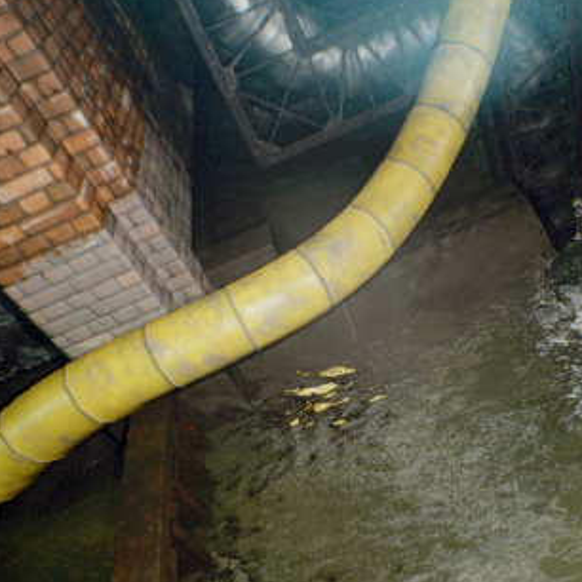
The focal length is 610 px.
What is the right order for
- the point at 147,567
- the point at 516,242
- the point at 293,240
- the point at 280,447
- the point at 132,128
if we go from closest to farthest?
the point at 147,567 < the point at 280,447 < the point at 516,242 < the point at 132,128 < the point at 293,240

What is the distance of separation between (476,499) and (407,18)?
3.57 m

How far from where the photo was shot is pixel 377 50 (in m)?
4.88

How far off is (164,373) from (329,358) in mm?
1157

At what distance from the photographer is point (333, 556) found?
3.20 metres

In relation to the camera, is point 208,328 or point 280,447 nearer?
point 208,328

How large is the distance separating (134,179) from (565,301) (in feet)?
8.86

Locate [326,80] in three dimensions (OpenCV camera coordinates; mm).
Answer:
(317, -1560, 4971)

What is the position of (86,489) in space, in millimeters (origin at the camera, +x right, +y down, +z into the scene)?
(-1360, 1378, 4247)

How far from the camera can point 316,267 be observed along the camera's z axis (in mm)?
3548

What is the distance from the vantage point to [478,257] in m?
4.12

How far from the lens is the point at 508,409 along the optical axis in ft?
11.3

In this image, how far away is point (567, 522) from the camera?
2925 millimetres

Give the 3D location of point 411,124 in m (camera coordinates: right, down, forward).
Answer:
(0.80, -1.03, 4.00)

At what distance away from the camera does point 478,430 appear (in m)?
3.50

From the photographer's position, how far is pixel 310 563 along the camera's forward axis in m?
3.23

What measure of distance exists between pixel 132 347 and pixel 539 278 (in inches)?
101

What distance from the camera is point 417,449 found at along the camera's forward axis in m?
3.53

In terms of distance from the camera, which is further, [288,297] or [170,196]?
[170,196]

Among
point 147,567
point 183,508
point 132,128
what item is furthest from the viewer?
point 132,128

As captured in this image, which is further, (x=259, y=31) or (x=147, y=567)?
(x=259, y=31)

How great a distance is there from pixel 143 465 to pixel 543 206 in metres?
4.35

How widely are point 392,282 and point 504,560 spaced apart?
2039 mm
